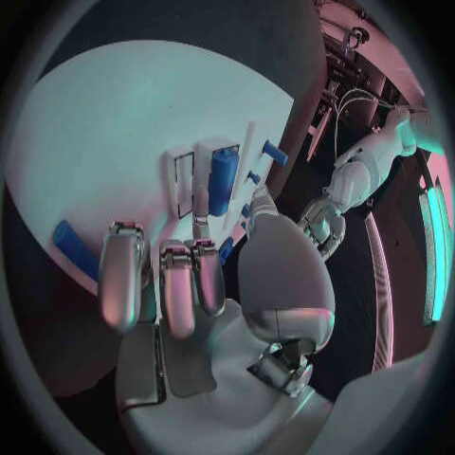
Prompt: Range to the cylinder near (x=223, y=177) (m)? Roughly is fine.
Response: ~0.11 metres

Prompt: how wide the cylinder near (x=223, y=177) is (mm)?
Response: ~24 millimetres

